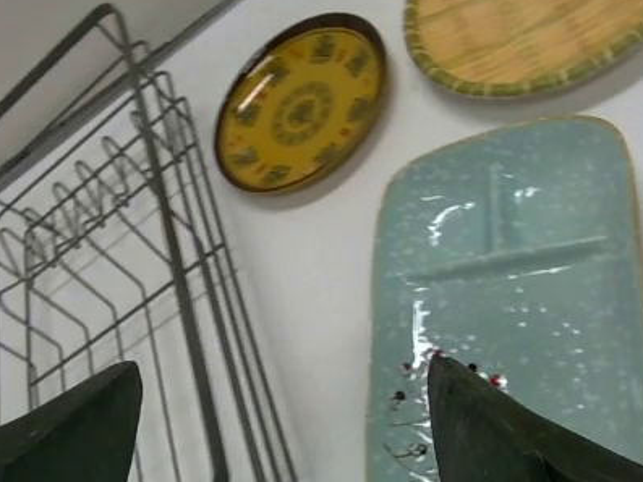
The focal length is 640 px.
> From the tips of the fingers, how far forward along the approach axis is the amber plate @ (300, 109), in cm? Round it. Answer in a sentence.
The remaining forward travel before the fingers are even with the amber plate @ (300, 109) is 33 centimetres.
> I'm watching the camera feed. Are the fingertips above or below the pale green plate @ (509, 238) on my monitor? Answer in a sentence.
In the photo, the fingertips are below the pale green plate @ (509, 238).
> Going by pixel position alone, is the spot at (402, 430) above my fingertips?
No.
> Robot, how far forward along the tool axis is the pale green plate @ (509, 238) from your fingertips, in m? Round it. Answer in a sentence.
The axial distance from the jaws to the pale green plate @ (509, 238) is 0.15 metres.
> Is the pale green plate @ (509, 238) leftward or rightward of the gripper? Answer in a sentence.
To center on the pale green plate @ (509, 238), the arm must translate right.
